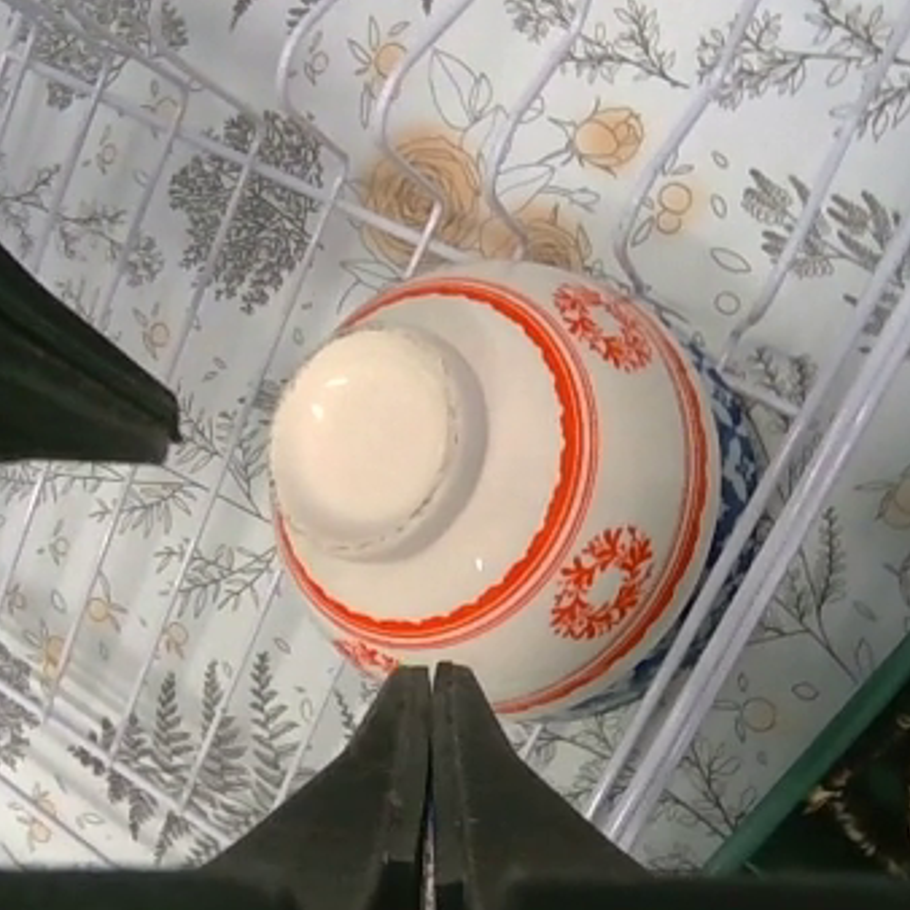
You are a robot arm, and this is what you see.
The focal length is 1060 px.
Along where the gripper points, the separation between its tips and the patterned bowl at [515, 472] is 2.6 inches.
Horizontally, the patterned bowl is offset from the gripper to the right.
